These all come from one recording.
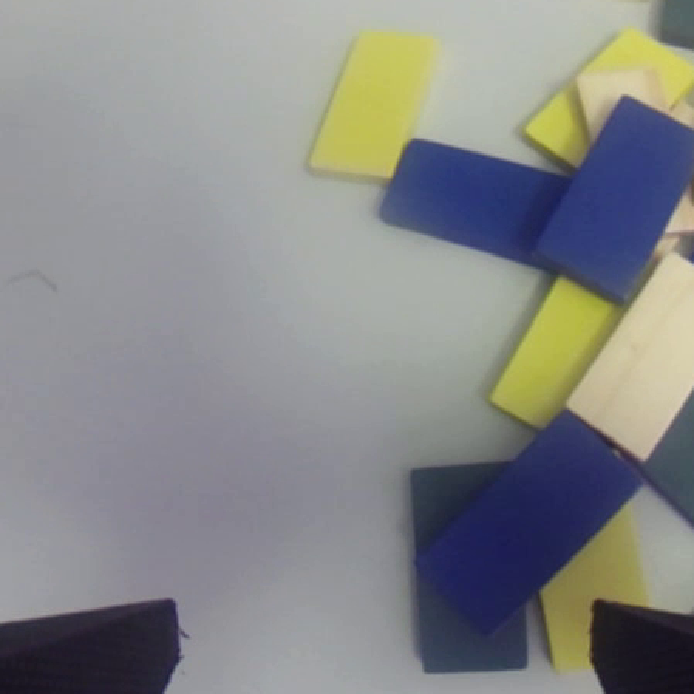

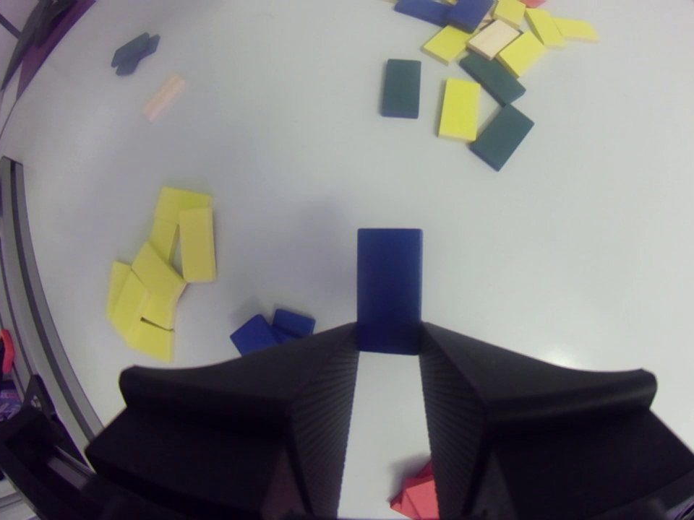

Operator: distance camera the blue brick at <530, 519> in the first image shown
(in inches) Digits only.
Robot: 5.2
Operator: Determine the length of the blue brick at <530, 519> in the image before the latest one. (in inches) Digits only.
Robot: 1.7
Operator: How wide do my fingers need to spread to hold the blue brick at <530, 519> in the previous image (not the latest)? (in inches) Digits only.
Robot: 0.8
